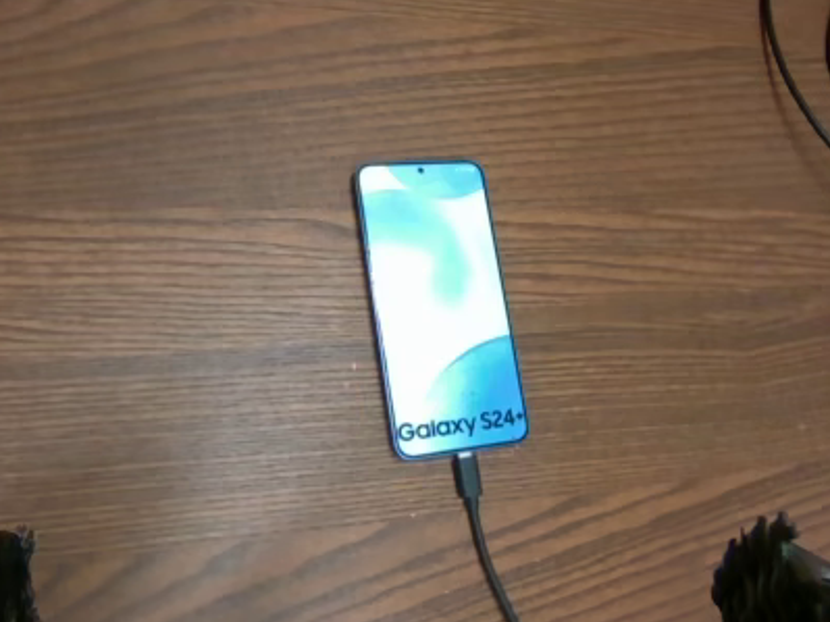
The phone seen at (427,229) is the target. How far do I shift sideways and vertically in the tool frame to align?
right by 3.8 centimeters; down by 3.9 centimeters
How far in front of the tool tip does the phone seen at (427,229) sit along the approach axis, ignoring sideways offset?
28.3 centimeters
